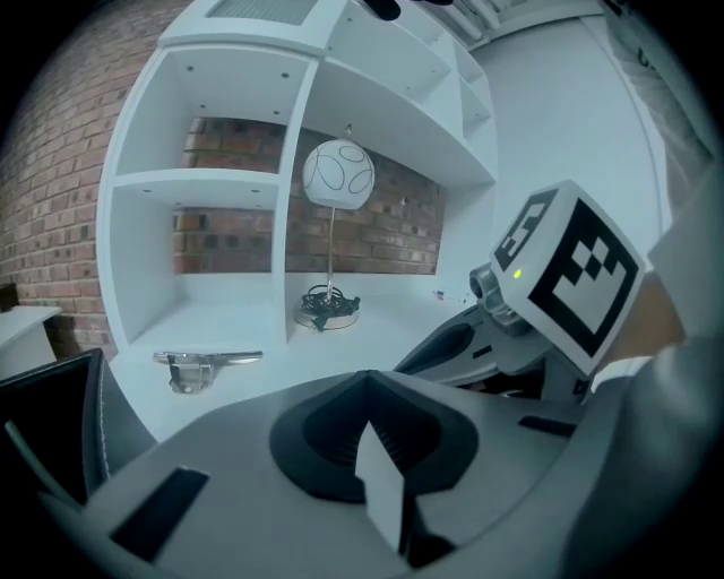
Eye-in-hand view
Query: How far is the point at (421, 182) from me, looking through this camera?
Result: Maybe 27.3 inches.
Query: Tell me how far into the scene the point at (481, 196) sits, measured from the camera.
Result: Looks like 22.3 inches.
Query: what is distance of the point at (266, 389) to the camera
Result: Depth: 6.5 inches.
Query: distance camera the point at (317, 305)
Result: The point at (317, 305) sits about 13.2 inches away.
Query: Which has the larger distance to the camera, the point at (430, 227) or the point at (497, 373)?
Result: The point at (430, 227), it's more distant.
Query: the depth at the point at (440, 232)?
Result: The depth is 32.9 inches.
